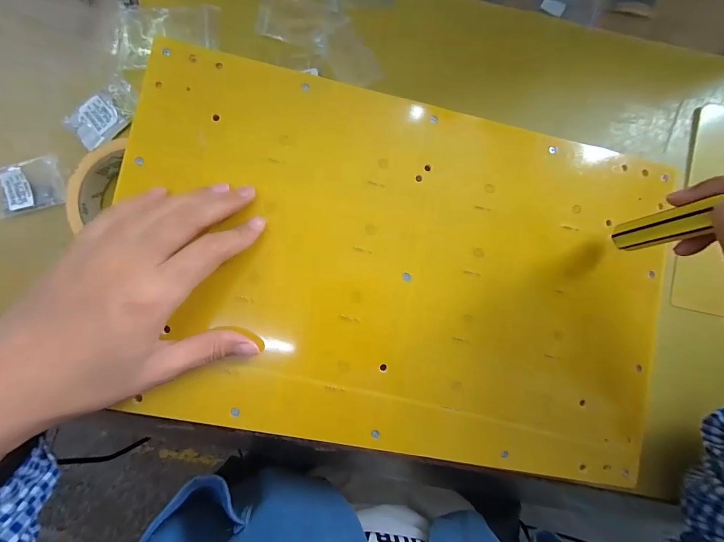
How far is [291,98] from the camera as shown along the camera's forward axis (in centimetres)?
23.2

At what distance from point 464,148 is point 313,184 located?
114 mm

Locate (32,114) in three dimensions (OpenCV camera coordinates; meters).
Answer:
(-0.275, -0.130, 0.273)

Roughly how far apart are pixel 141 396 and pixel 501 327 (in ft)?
0.813

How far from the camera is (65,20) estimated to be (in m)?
0.278

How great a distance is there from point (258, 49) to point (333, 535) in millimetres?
380

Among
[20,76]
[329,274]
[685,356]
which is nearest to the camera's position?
[329,274]

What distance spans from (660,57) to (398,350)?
0.353m

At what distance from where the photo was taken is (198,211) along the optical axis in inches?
7.51

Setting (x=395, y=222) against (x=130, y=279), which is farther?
(x=395, y=222)

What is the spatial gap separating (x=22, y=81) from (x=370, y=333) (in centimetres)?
35.5

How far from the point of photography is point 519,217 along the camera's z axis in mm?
245

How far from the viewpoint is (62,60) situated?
27.4 cm

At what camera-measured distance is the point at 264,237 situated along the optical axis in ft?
0.724

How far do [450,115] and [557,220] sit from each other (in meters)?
0.112

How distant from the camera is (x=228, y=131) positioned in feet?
0.736

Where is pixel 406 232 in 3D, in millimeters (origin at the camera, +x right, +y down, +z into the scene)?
(31, -27, 234)

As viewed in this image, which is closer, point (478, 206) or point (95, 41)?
point (478, 206)

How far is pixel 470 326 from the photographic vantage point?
0.236 meters

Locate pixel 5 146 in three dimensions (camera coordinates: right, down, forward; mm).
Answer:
(-296, -103, 270)

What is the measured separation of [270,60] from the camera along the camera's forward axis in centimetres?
28.0

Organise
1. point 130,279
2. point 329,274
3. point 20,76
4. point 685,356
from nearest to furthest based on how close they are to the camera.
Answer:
1. point 130,279
2. point 329,274
3. point 20,76
4. point 685,356

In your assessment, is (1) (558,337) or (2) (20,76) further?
(2) (20,76)
